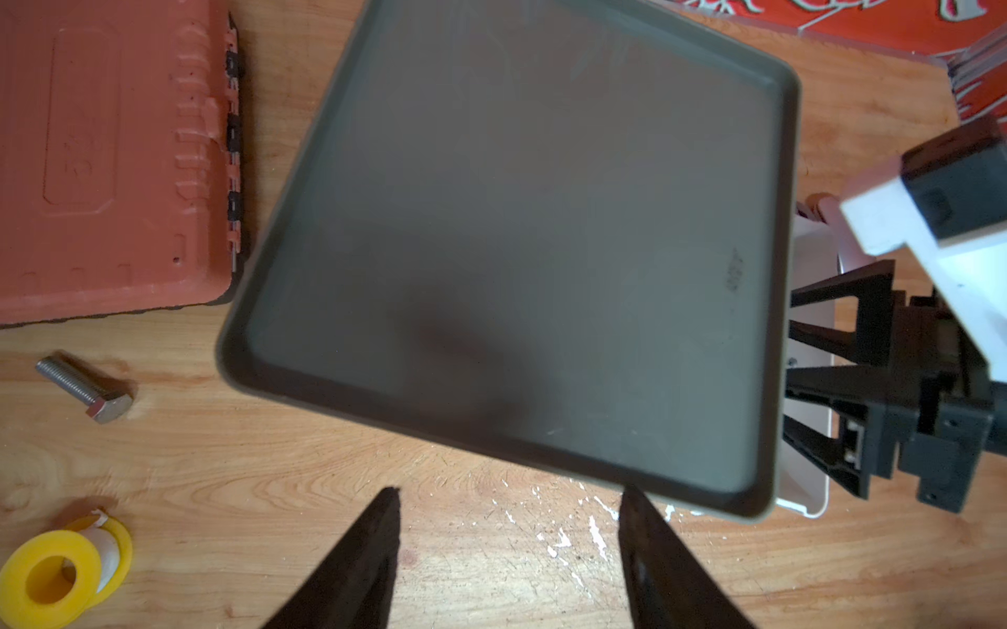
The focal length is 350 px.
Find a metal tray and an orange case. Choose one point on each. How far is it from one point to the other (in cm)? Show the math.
Metal tray: at (515, 286), depth ≈ 13.6 cm
Orange case: at (120, 123), depth ≈ 26.2 cm
Difference in the image plane ≈ 31.6 cm
Depth difference = 26.2 − 13.6 = 12.6 cm
Straight-line distance = √(difference in the image plane² + depth difference²) = √(31.6² + 12.6²) = 34.0 cm
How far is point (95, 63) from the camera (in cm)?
26.7
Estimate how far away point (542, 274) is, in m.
0.139
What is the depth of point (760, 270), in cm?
15.7
